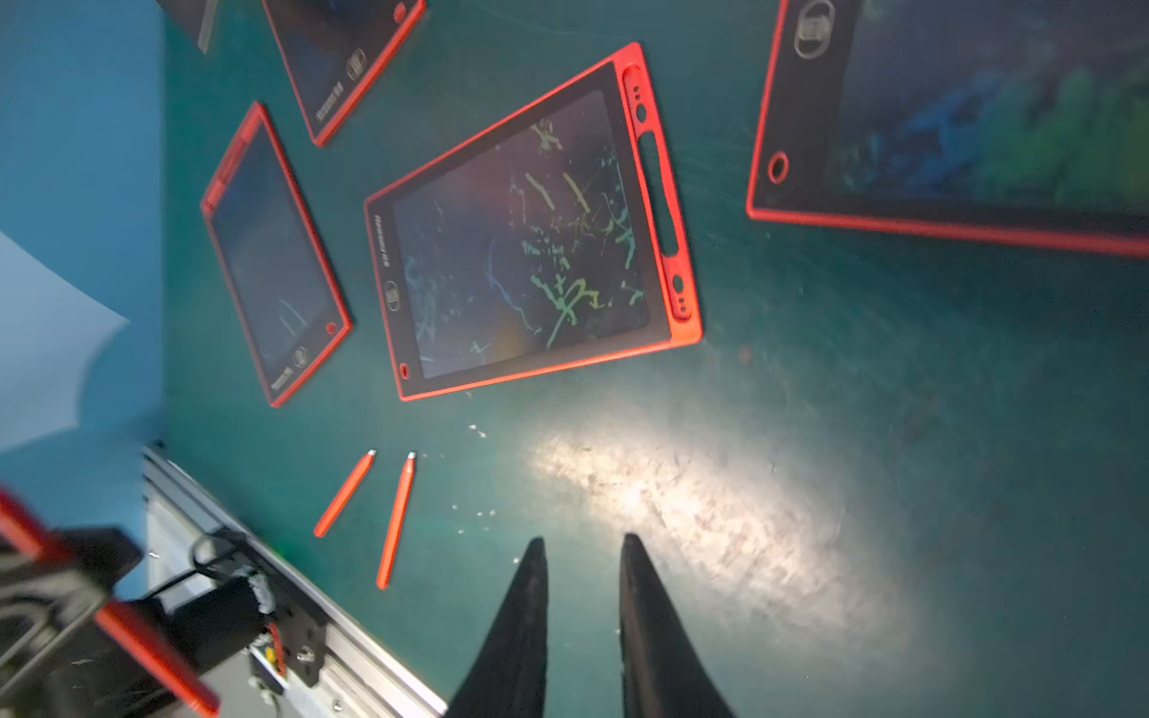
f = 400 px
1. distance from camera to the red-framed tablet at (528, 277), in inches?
around 9.6 in
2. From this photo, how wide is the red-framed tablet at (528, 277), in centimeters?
around 14.5 cm
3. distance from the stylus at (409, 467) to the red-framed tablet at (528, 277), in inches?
around 6.6 in
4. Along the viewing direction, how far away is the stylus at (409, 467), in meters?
around 0.300 m
